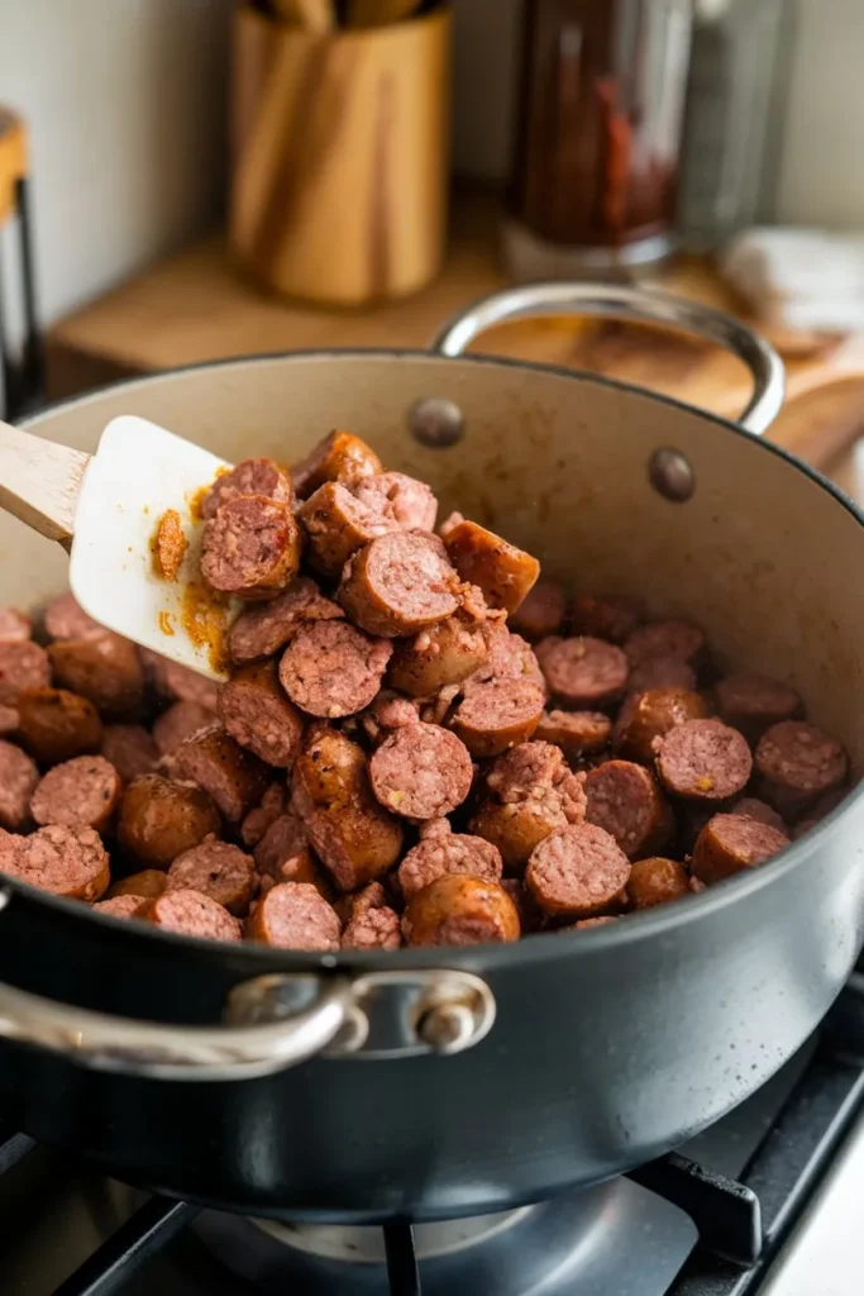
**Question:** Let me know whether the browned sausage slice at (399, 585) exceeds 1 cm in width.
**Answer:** yes

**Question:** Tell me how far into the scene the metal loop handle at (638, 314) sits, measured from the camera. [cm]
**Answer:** 67.1 cm

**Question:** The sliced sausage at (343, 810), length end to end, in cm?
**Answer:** 4.0 cm

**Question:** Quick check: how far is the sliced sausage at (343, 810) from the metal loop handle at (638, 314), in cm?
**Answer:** 19.4 cm

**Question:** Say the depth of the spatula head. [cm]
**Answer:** 60.0 cm

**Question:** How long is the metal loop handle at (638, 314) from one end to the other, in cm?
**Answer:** 9.4 cm

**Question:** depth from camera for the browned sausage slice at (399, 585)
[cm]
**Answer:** 57.7 cm

